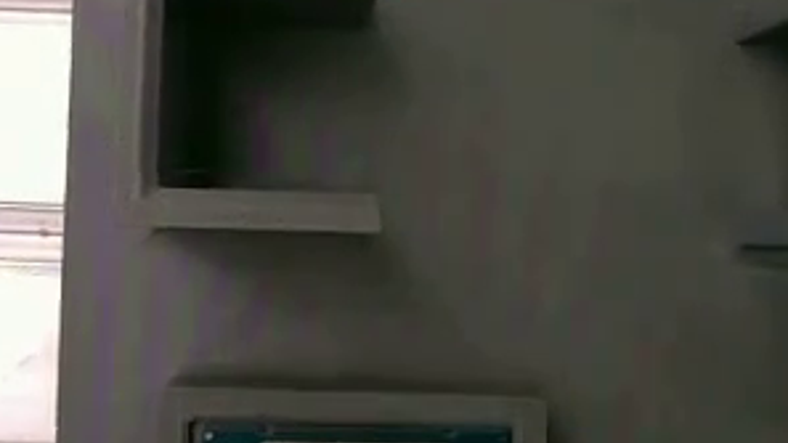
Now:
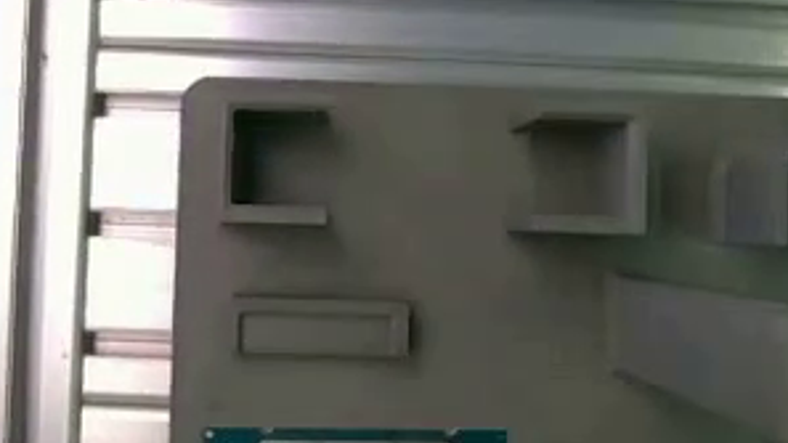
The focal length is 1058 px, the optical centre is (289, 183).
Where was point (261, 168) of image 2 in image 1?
[234, 115]
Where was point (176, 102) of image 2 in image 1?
out of view
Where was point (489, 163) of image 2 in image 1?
[695, 105]
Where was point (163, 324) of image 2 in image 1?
[42, 429]
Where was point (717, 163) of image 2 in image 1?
out of view
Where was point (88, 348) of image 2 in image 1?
out of view
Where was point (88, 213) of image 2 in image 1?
out of view
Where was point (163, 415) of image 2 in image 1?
out of view
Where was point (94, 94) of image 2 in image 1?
out of view
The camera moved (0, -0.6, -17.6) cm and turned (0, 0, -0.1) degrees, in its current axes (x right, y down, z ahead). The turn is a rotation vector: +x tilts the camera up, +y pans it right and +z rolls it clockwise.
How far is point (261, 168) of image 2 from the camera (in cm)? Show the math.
Same point in image 1: (234, 115)
Lens distortion: small
With the camera's turn undone = (234, 115) rotated by (0, 0, 0.1) degrees = (234, 115)
Parallax in y = 115 - 168 = -53 px
Pixels from centre = 115 - 183 = -68 px
Depth = (focal length * move down - pixels from centre * move ahead) / parallax = (1058 * (-0.6) - (-68) * (-17.6)) / (-53) = (-634.8 - 1196.8) / (-53) = -1831.6 / (-53) = 34.6 cm
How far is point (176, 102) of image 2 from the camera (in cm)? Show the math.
Same point in image 1: out of view, so can't triangulate
Depth ~ 35.7 cm
